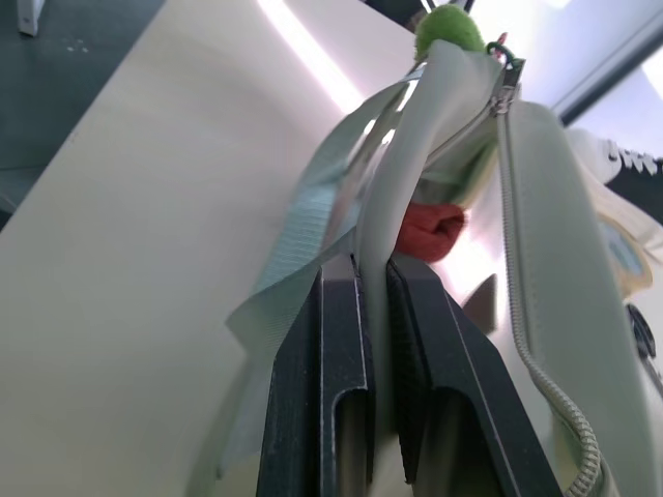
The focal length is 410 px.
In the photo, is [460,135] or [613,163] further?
[613,163]

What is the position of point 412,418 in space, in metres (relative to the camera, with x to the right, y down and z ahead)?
(0.013, 0.027, 0.064)

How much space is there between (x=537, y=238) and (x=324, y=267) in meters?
0.069

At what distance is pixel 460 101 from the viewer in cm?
12.5

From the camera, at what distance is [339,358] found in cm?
6.1

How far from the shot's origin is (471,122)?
0.138 m

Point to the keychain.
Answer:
[449,27]

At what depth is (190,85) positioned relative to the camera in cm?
31.8

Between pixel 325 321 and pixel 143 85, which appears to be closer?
pixel 325 321

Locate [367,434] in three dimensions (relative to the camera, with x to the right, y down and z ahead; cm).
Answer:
(0.6, 2.8, 6.2)

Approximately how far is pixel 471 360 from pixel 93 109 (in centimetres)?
28.1

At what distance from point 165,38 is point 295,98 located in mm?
120

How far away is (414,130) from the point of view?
0.335ft

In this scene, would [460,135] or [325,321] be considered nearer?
[325,321]

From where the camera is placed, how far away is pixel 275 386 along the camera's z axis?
0.200 feet

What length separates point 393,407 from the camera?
7.1 centimetres

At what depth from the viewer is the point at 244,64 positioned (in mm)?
372

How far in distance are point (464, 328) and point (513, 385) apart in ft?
0.036
